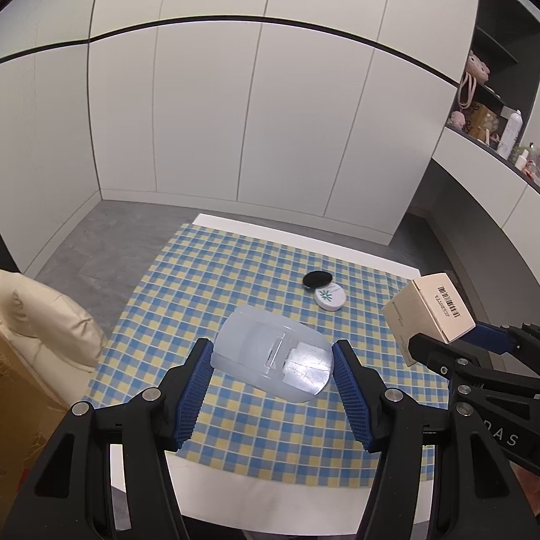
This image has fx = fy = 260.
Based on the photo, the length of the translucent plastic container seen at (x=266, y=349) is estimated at 5.5 centimeters.
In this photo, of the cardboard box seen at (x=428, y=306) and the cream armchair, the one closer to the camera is the cardboard box.
